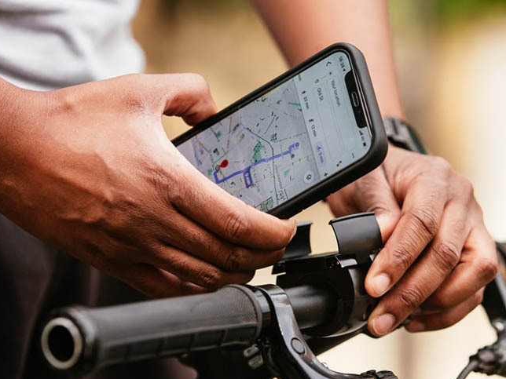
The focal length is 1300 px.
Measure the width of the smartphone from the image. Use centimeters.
8.1 cm
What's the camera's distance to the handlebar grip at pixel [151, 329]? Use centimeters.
62.3 cm
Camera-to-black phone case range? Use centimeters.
79.0 cm
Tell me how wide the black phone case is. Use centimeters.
8.0 cm
